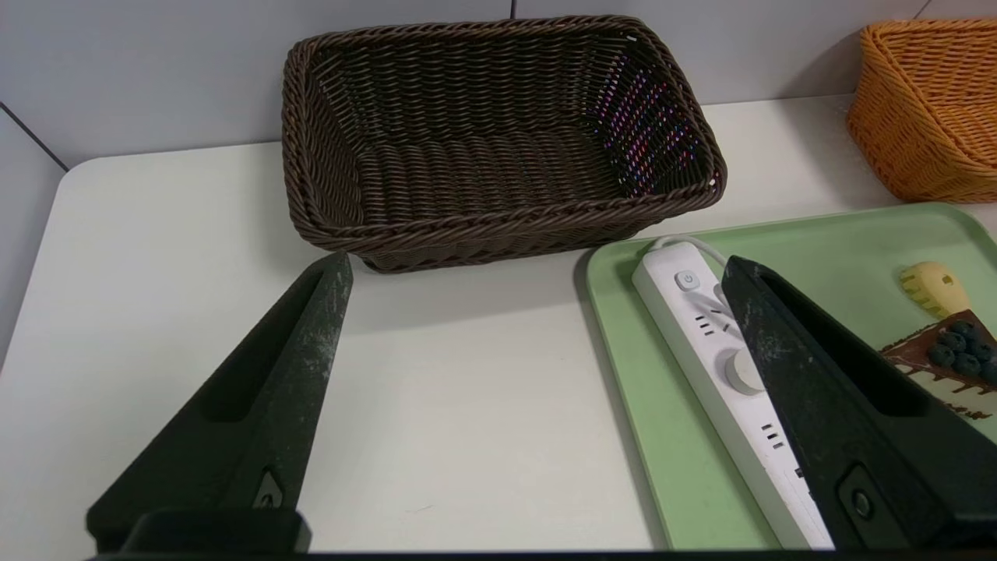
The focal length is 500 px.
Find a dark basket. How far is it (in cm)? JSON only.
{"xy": [496, 139], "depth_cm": 47.5}
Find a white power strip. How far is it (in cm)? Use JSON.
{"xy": [676, 283], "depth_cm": 37.9}
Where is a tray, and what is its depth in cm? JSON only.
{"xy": [839, 254], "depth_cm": 44.1}
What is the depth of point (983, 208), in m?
0.486
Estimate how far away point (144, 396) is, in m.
0.344
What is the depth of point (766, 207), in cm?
46.7
